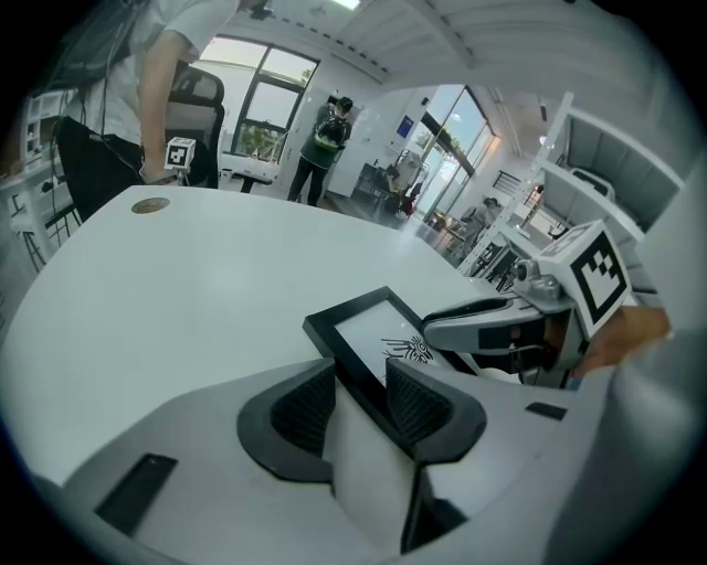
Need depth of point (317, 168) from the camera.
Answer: 202.6cm
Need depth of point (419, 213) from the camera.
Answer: 545.7cm
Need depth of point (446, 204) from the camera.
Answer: 544.7cm
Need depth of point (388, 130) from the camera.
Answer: 279.8cm
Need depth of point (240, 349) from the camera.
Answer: 9.1cm
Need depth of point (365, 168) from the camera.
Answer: 311.8cm
